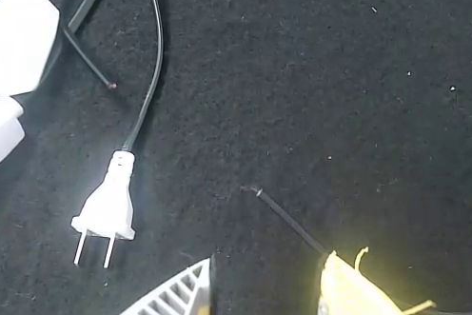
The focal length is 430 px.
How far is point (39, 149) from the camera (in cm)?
20.9
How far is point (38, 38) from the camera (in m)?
0.211
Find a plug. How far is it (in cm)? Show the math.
Pixel: (106, 215)
Endpoints: (82, 209), (132, 209)
Apparent size = 132 − 82 = 50 px
True size ≈ 2.0 cm
Depth = focal length × true size / apparent size = 430 × 2.0 / 50 = 17.2 cm
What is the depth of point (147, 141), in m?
0.210
